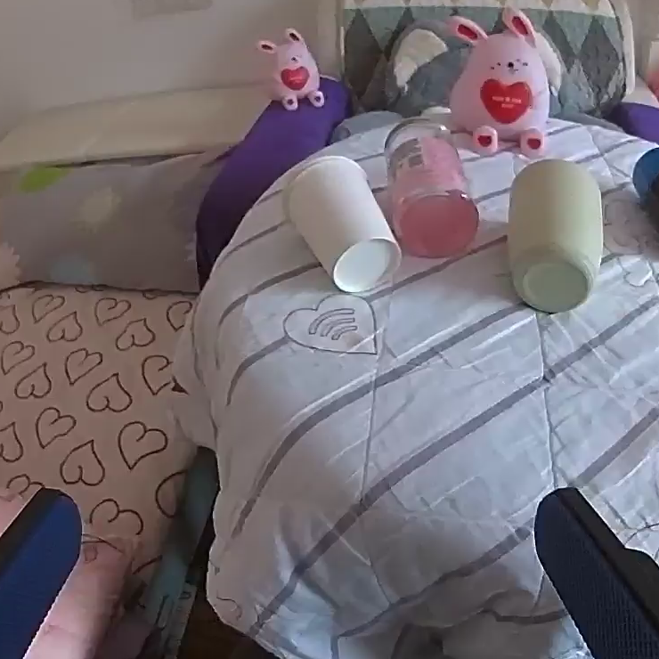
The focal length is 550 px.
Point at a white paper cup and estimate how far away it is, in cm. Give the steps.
Location: (333, 208)
Opposite edges: (311, 162), (370, 289)
Apparent span = √((370 - 311)² + (289 - 162)²) = 140 px
Actual span ≈ 11.0 cm
Distance = focal length × actual span / apparent span = 550 × 11.0 / 140 = 43.2 cm
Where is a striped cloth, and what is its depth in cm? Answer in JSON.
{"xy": [393, 434], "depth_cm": 31.3}
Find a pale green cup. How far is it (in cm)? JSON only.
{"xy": [556, 200], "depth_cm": 36.0}
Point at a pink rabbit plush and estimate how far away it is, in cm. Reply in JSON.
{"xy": [501, 88], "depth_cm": 52.3}
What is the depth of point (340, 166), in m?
0.413
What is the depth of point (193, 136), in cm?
128.1
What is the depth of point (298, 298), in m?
0.407
